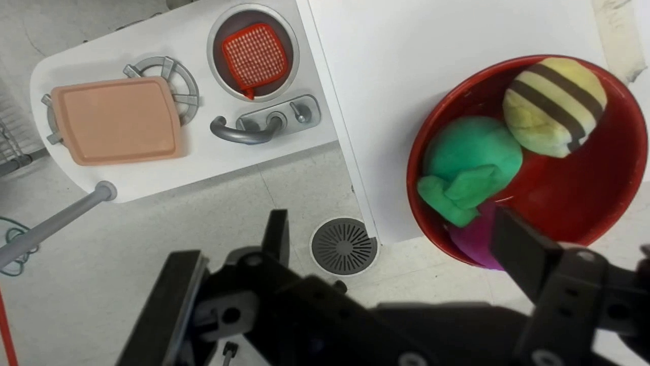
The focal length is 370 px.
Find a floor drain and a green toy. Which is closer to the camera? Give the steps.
Floor drain: at (345, 248), depth ≈ 130.6 cm
Green toy: at (474, 147), depth ≈ 25.4 cm
Depths: 25.4 < 130.6
Answer: green toy
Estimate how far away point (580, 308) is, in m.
0.086
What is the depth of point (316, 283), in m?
0.095
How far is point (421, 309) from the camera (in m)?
0.096
